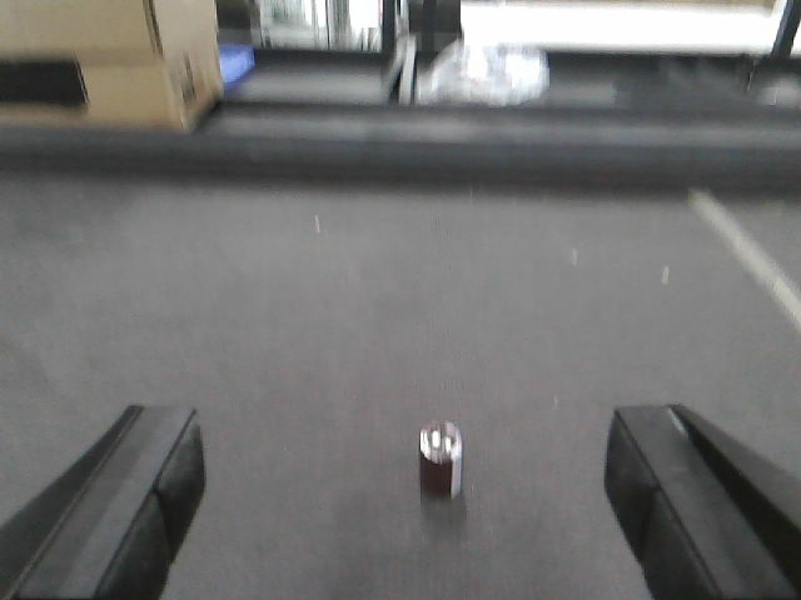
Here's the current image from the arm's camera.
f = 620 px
Looking at the cylindrical capacitor near column 441, row 438, how wide is it?
1 inch

How far would I have to move to get from the cylindrical capacitor near column 441, row 438 to the cardboard box near column 38, row 28 in a straight line?
29 inches

Checking: how far is the cylindrical capacitor near column 441, row 438 from my camera right now?
17 inches

